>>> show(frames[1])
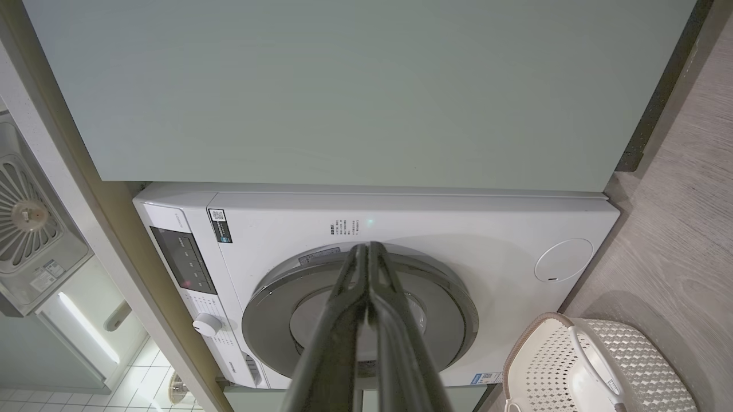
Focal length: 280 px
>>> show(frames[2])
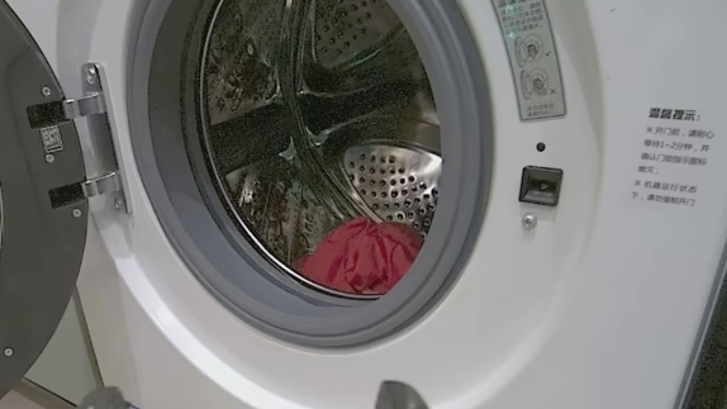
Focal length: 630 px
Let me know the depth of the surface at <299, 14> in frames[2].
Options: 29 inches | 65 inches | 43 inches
29 inches
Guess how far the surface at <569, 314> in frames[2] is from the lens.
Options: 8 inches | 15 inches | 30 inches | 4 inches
15 inches
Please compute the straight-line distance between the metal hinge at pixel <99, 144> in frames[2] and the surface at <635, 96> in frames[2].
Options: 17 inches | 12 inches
17 inches
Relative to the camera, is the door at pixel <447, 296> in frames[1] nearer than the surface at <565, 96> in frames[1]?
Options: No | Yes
No
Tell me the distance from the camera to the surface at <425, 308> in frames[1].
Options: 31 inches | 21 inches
21 inches
